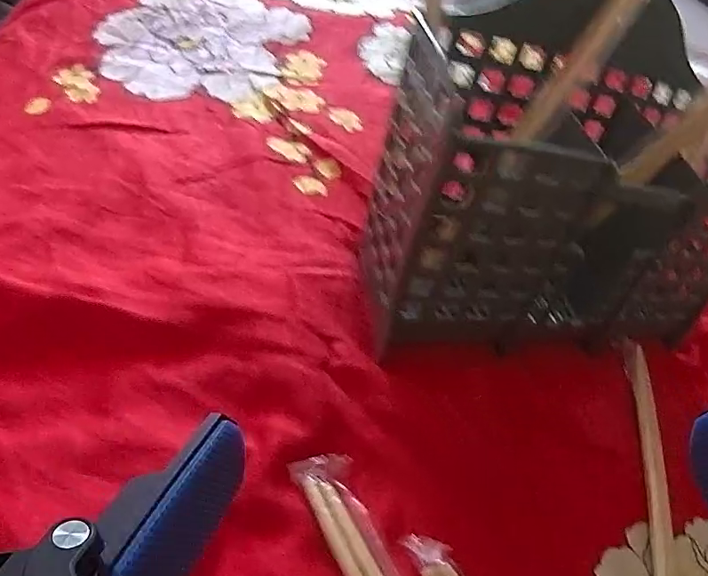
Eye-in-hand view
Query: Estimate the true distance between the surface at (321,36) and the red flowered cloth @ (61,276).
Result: Roughly 0.283 metres
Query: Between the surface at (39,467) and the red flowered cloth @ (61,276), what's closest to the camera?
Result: The surface at (39,467)
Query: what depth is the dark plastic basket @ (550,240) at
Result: Roughly 0.193 metres
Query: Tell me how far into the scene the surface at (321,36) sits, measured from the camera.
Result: Roughly 0.396 metres
